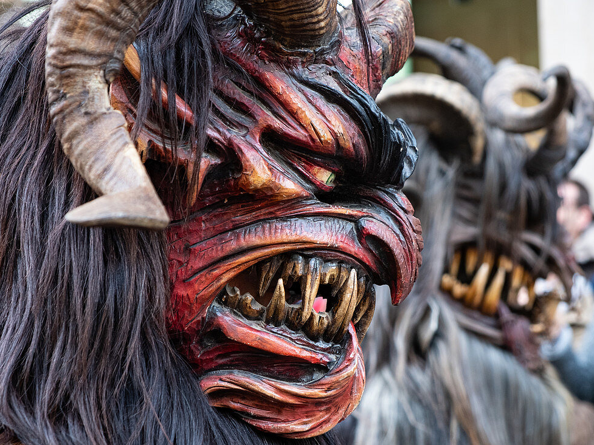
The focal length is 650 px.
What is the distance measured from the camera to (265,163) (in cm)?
81

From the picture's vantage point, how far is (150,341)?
80cm

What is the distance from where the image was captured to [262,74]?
828 mm

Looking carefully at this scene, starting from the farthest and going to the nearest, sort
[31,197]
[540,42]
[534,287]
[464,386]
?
[540,42]
[534,287]
[464,386]
[31,197]

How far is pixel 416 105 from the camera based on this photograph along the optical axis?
2259mm

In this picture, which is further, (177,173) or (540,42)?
(540,42)

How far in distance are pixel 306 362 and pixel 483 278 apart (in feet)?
4.95

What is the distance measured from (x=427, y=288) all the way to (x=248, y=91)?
1423mm

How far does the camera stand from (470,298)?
2.24 m

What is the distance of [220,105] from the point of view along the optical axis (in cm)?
82

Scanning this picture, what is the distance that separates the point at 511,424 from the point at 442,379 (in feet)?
1.02

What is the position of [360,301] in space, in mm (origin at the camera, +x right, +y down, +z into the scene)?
(90, 113, 928)

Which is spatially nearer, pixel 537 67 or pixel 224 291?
pixel 224 291

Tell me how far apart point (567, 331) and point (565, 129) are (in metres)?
1.06

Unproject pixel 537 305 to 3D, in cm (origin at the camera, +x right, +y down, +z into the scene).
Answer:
(89, 31, 242)

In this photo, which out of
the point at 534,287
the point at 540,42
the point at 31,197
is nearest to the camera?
the point at 31,197

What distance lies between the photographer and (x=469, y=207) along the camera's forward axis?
2316mm

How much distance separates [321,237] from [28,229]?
0.36m

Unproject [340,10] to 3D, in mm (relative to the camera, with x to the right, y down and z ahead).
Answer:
(68, -334, 1018)

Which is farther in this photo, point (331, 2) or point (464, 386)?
point (464, 386)

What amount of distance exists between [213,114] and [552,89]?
196 centimetres

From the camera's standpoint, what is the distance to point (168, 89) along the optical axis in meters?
0.78

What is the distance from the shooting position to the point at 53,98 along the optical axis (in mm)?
634
